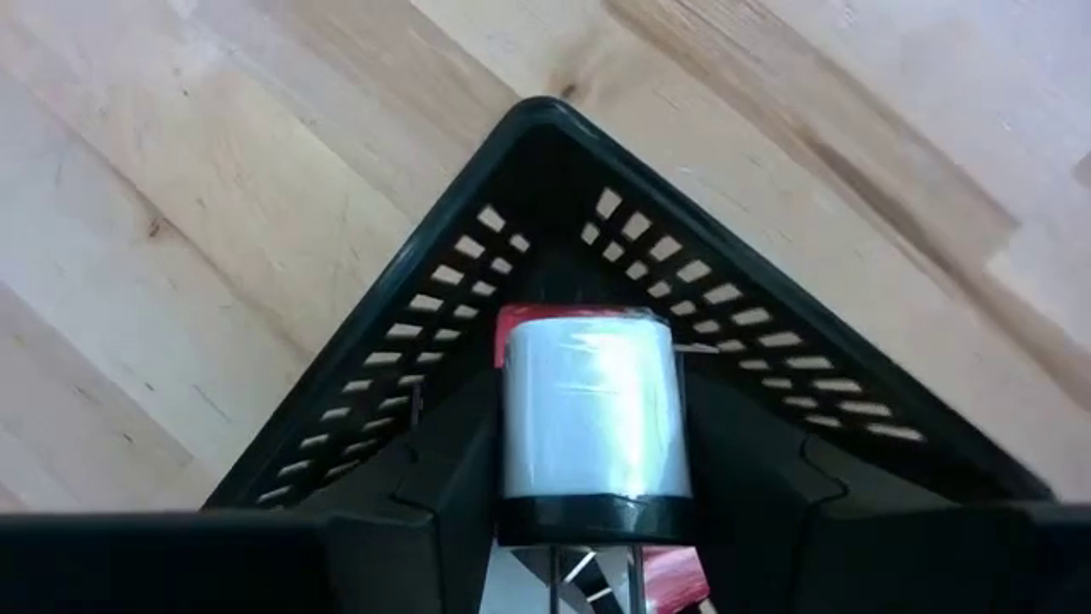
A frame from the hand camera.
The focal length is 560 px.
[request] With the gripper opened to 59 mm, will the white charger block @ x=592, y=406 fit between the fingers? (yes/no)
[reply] yes
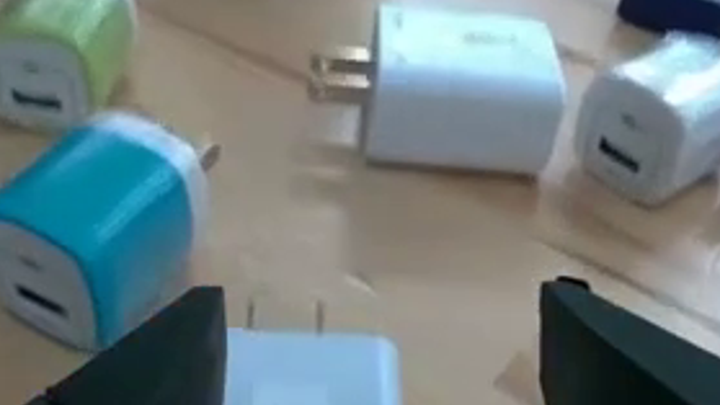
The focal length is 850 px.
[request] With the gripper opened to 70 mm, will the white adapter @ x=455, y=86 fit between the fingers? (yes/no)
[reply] yes
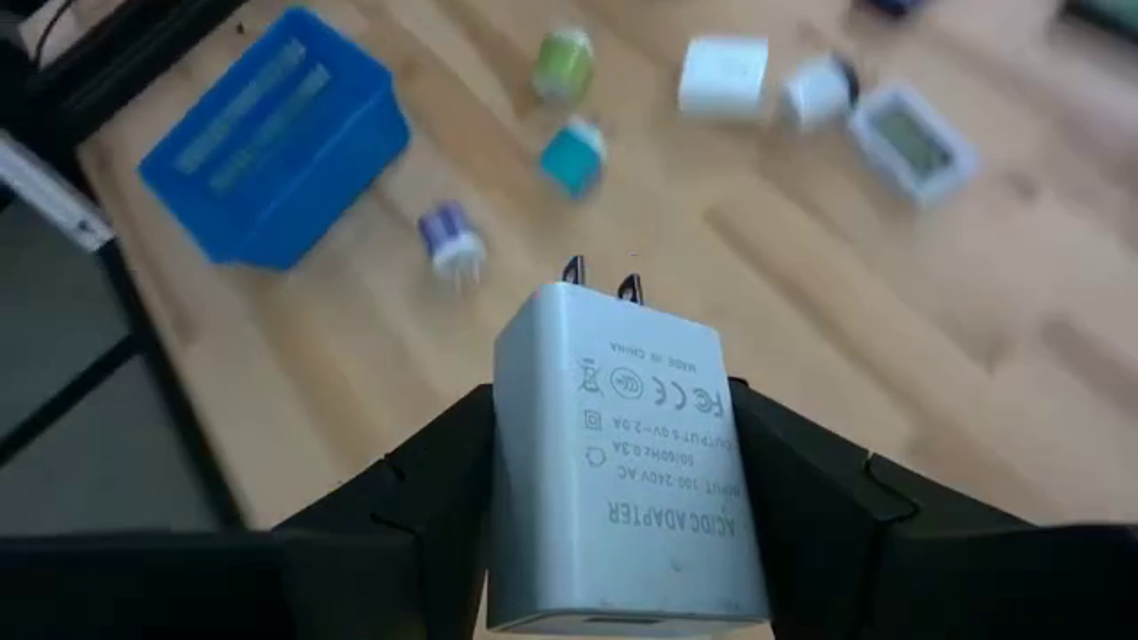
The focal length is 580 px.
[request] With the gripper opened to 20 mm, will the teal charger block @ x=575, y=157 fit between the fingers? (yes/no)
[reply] no
